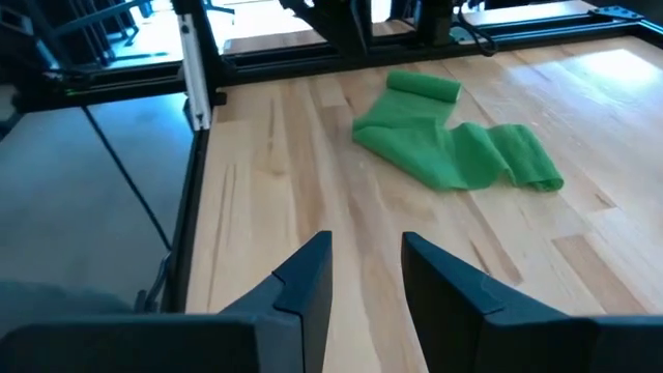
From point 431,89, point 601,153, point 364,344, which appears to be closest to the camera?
point 364,344

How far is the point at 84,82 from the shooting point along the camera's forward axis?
0.496m

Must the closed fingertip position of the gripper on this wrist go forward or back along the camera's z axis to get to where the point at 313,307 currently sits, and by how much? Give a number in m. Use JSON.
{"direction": "back", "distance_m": 0.040}

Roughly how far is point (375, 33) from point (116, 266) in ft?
3.707

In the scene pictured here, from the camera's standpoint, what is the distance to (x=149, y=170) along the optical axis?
1476 millimetres

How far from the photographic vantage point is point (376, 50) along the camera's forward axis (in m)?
0.531

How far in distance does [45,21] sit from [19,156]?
88.0cm

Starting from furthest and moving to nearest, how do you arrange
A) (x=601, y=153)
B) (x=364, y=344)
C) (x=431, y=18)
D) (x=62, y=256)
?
(x=62, y=256) > (x=431, y=18) > (x=601, y=153) > (x=364, y=344)

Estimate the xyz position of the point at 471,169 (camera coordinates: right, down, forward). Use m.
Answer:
(0.143, -0.019, 0.355)

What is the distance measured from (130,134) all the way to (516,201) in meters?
1.845

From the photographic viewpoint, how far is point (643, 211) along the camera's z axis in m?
0.311

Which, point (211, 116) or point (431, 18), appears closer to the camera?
point (211, 116)

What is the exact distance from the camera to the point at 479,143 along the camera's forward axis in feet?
1.224

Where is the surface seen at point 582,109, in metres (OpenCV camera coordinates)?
(0.318, -0.102, 0.430)

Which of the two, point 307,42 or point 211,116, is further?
point 307,42

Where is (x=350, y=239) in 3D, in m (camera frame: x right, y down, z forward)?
(0.012, 0.048, 0.305)

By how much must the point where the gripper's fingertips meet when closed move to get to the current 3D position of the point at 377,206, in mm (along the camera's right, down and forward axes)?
(29, 0, 221)

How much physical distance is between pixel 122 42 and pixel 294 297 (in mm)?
3212

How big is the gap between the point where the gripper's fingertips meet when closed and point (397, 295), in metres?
0.173

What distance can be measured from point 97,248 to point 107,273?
0.132 m

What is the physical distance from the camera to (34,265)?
3.793 ft

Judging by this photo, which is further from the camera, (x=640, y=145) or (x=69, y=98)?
(x=69, y=98)

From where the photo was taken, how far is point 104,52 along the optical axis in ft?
7.620

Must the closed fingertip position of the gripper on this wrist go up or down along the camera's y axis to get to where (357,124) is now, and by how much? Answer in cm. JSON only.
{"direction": "up", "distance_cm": 9.4}

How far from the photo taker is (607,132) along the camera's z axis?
0.396 metres

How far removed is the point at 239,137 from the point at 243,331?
0.409 m

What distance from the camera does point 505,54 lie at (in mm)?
548
